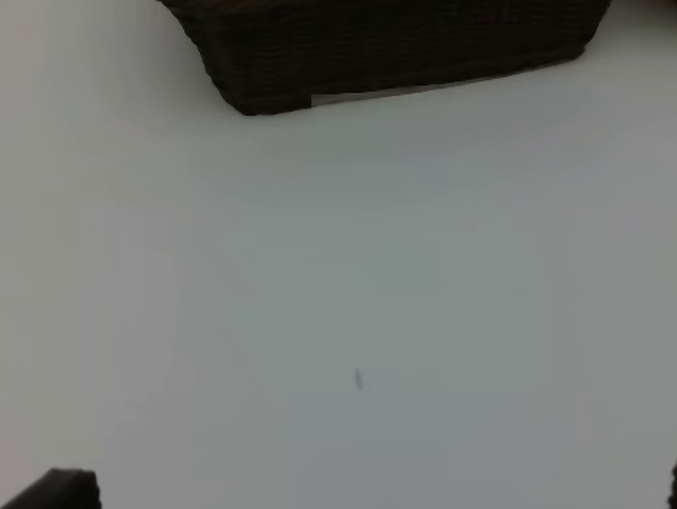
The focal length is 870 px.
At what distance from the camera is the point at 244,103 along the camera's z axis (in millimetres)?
541

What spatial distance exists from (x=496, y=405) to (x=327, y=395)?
82mm

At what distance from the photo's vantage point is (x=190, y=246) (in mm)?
486

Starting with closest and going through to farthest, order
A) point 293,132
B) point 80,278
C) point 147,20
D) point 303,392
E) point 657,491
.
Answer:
point 657,491
point 303,392
point 80,278
point 293,132
point 147,20

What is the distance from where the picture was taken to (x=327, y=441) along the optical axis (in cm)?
41.1

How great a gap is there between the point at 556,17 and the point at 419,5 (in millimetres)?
90

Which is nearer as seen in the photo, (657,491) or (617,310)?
(657,491)

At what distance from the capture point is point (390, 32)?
0.514 meters

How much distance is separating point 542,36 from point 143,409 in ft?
1.068

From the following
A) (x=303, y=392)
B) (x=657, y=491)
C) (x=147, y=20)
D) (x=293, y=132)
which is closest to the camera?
(x=657, y=491)

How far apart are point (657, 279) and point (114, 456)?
0.290m

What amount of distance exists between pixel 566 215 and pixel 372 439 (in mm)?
176

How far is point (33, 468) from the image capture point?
1.341ft

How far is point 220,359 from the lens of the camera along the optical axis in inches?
17.35

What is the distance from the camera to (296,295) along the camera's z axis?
0.464m

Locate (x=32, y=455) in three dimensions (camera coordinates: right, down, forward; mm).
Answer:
(-144, 95, 413)

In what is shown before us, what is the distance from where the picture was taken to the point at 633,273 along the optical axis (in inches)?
18.22

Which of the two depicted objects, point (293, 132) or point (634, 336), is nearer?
point (634, 336)

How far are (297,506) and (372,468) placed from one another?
0.126 ft

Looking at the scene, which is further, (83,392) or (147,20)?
(147,20)

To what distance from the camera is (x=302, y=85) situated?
0.534m

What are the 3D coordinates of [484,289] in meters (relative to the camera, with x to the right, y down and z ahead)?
(0.078, 0.019, 0.461)

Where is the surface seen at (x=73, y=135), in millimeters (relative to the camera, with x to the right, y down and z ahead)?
(-164, -74, 544)
